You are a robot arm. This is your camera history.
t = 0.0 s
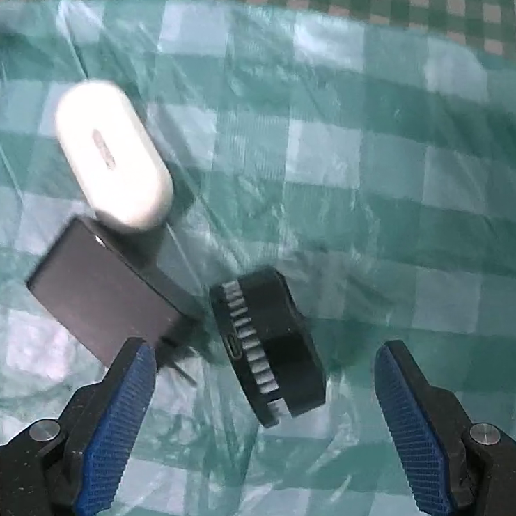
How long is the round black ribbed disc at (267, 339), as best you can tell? Estimated 5.4 cm.
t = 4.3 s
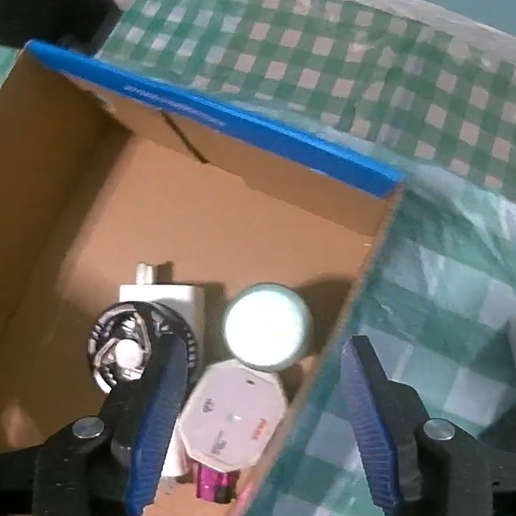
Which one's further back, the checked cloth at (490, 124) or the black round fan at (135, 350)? It's the checked cloth.
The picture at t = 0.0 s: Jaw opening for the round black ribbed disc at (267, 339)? Maybe 2.7 cm.
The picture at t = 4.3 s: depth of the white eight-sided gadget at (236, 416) Roughly 22.8 cm.
